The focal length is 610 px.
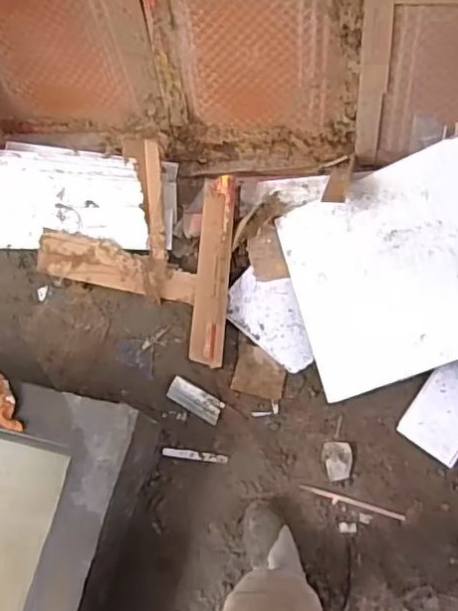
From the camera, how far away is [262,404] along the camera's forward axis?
1.541 meters

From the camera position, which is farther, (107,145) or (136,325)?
(107,145)

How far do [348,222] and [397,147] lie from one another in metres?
0.282

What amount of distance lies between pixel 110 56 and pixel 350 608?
1.503 m

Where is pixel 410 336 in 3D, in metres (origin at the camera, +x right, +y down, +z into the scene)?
(0.422, 0.073, 1.403)

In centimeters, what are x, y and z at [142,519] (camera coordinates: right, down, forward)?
(-20.4, 51.1, 148.5)

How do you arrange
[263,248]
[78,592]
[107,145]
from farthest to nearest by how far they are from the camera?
[107,145]
[263,248]
[78,592]

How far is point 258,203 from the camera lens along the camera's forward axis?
5.632 feet

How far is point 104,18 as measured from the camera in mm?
1543

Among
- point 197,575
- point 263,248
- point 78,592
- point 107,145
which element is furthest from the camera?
point 107,145

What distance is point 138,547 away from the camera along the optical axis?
57.56 inches

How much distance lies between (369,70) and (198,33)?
44.1 cm

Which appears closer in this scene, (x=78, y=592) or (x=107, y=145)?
(x=78, y=592)

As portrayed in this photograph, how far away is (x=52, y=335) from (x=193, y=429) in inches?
19.02

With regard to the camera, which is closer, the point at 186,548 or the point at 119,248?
the point at 186,548

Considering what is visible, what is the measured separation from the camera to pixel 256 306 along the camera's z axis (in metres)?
1.604

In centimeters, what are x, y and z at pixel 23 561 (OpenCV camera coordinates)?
(-45.5, 56.9, 139.7)

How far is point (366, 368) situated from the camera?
1455 millimetres

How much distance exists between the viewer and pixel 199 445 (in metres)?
1.522

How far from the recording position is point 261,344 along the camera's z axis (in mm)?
1587

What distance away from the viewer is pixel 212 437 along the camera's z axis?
152.4 cm

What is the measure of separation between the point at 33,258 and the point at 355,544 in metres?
1.172

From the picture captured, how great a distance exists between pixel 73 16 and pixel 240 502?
4.223ft
